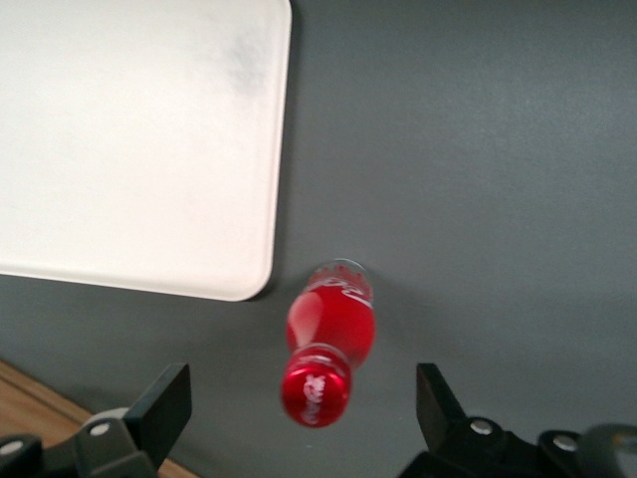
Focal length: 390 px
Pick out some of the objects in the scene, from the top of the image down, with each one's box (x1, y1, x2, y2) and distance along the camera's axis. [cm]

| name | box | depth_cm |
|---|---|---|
| white tray | [0, 0, 291, 301] | 32.6 |
| red Coca-Cola bottle | [282, 259, 375, 427] | 19.2 |

